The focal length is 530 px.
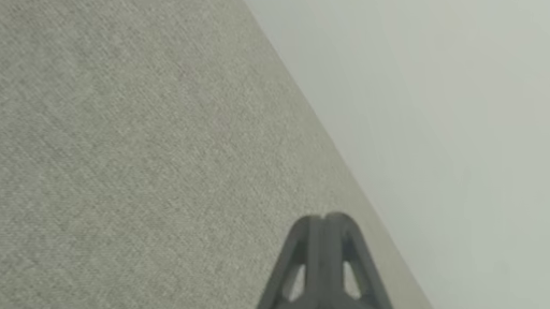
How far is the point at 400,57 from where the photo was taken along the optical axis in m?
0.63

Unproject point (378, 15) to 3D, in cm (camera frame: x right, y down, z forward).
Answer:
(12.0, -16.1, 61.1)

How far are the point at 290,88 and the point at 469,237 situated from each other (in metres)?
0.46

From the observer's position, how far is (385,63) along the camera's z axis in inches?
25.16

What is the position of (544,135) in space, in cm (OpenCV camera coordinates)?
(34.6, -2.6, 64.4)

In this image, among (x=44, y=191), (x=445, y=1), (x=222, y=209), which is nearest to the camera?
(x=44, y=191)

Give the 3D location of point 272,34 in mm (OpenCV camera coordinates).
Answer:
(-2, -143, 650)

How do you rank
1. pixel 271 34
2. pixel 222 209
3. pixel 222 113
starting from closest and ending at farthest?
pixel 222 209 → pixel 222 113 → pixel 271 34

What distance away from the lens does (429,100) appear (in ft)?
2.14

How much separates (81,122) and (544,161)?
0.62 metres

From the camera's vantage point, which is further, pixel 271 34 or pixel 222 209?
pixel 271 34

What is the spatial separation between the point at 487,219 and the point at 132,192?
0.62 m

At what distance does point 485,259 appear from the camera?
2.531 feet

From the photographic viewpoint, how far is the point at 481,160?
68.2 centimetres

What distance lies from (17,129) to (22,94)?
0.049 feet

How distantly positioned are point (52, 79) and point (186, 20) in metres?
0.12

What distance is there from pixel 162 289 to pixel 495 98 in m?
0.53

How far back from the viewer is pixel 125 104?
9.91 inches

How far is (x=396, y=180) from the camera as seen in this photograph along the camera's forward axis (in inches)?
28.60

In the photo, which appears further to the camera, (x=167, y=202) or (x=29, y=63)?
(x=167, y=202)

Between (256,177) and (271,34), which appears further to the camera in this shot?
(271,34)

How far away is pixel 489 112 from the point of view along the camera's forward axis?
644mm

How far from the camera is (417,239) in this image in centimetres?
77.8
